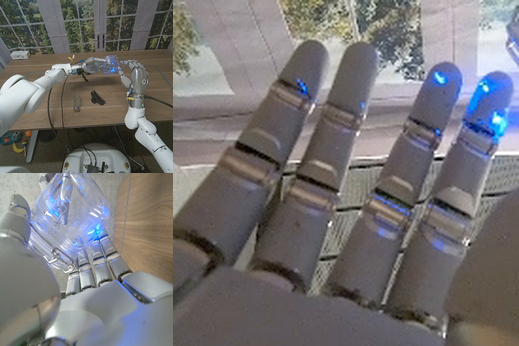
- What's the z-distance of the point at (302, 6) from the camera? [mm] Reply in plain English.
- Somewhere near 726mm.
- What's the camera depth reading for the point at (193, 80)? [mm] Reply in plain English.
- The camera is 866mm from the point at (193, 80).
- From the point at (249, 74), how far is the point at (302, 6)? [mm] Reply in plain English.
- It's about 179mm.
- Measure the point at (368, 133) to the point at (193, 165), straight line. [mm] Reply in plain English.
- They're about 427mm apart.
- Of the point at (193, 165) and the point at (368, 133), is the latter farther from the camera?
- no
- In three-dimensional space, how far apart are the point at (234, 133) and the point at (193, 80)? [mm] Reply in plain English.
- Close to 127mm.
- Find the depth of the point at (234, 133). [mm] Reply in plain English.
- I'd estimate 943mm.
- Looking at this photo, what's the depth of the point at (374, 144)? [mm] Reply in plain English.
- I'd estimate 923mm.
